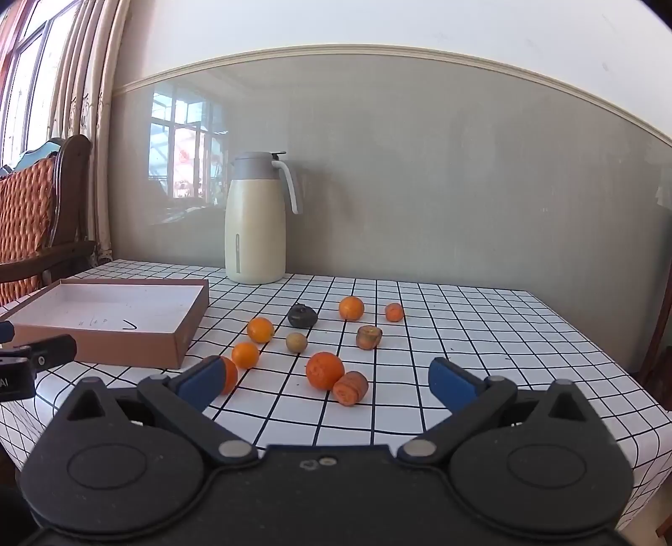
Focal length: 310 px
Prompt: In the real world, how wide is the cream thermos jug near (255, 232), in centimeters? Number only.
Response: 12.7

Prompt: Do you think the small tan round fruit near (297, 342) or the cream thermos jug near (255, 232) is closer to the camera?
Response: small tan round fruit

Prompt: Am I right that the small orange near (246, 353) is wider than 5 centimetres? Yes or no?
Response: no

